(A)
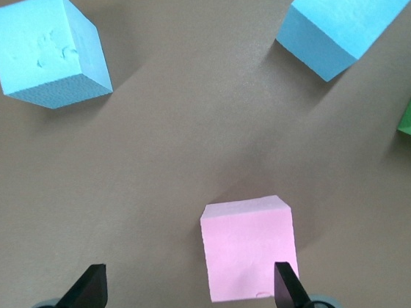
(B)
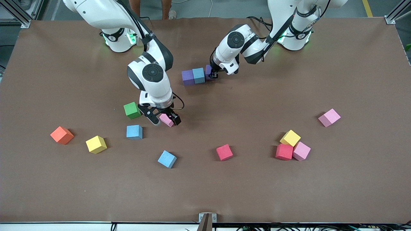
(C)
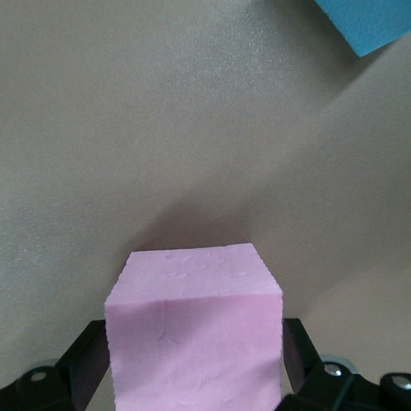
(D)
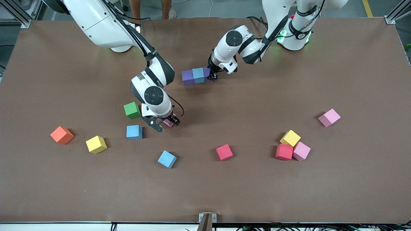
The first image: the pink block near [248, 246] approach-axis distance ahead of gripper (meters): 0.031
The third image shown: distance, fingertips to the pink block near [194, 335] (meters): 0.051
